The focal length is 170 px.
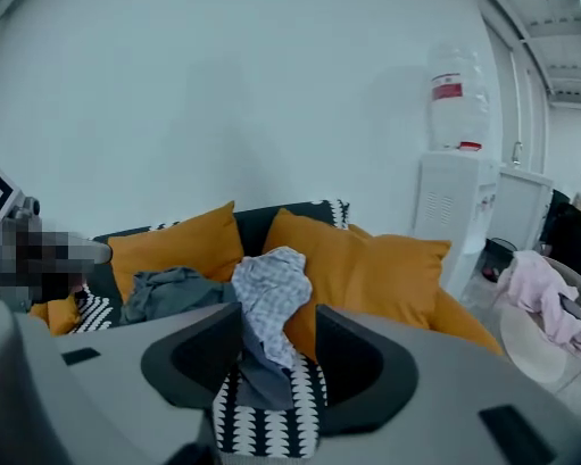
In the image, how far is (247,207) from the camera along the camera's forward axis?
626 mm

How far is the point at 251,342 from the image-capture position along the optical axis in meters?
0.352

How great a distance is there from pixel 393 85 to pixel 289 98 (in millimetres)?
472

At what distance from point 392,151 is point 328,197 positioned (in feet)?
1.176

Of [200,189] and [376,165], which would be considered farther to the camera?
[376,165]

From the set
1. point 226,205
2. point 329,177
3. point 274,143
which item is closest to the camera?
point 226,205

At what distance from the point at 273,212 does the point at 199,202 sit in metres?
0.281

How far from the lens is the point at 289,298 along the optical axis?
0.367m

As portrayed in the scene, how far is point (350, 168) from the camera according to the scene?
2.106 ft

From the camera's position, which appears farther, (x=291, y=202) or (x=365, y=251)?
(x=291, y=202)

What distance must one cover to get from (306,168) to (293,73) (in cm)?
35.4

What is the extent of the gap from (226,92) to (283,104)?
0.658ft

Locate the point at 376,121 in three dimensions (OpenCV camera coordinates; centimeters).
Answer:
(35.6, -44.4, 58.2)

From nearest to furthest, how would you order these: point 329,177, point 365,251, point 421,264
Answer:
point 421,264 → point 365,251 → point 329,177

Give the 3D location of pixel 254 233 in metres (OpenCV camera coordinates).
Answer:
(-0.126, 0.004, 0.589)

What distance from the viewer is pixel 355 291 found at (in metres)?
0.335

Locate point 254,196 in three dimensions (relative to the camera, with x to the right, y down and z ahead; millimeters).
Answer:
(-134, -134, 615)

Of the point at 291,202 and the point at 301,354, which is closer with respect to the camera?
the point at 301,354

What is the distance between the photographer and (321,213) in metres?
0.623

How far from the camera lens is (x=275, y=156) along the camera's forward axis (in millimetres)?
575

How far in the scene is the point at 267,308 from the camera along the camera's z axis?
375mm

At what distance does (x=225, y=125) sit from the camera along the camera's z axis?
19.68 inches

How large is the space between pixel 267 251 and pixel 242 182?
26.8cm
